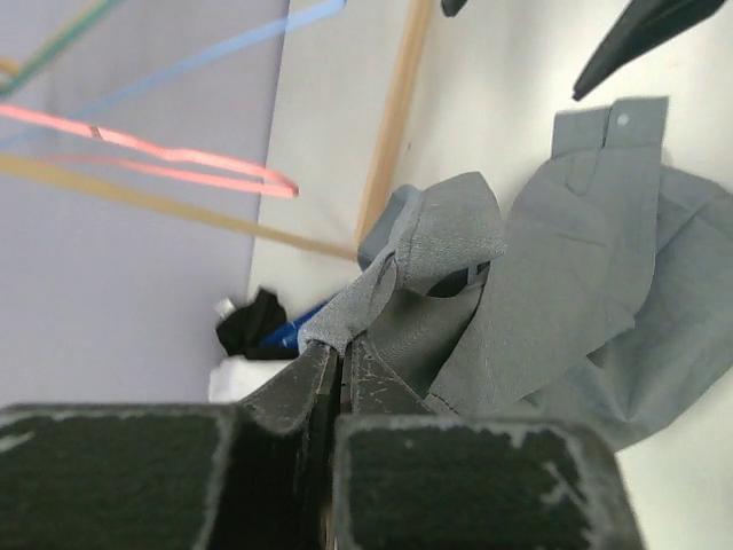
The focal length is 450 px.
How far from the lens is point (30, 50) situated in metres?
0.512

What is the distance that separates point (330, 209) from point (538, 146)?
0.320 m

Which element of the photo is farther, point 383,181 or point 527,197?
point 383,181

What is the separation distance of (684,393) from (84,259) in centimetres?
68.1

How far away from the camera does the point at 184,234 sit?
687mm

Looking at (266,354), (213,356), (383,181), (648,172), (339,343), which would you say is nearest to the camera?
(339,343)

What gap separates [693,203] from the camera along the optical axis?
43.0 centimetres

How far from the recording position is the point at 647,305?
1.406ft

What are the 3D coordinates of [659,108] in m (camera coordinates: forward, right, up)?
(0.484, 0.321, 0.185)

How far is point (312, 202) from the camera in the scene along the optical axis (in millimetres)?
736

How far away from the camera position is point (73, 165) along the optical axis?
547 mm

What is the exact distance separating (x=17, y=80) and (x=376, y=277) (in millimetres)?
566

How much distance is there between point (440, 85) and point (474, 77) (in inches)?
1.98

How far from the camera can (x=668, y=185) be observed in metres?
0.451

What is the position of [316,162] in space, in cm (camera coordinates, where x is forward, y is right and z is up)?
(74.2, -8.0, 19.2)

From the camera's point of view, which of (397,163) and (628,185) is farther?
(397,163)

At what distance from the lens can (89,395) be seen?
0.583 metres

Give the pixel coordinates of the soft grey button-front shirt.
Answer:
[573, 287]
